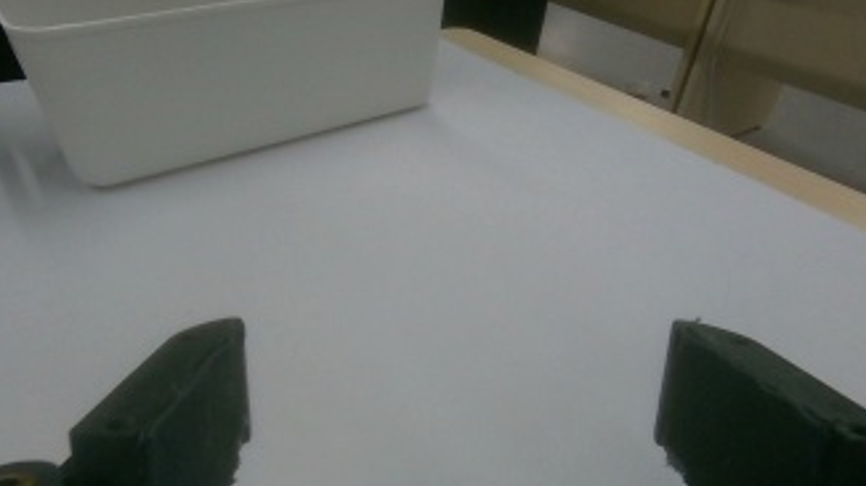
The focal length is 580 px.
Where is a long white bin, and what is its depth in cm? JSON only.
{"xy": [179, 81], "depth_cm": 33.1}
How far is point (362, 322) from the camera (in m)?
0.273
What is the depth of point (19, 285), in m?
0.283
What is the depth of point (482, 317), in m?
0.278
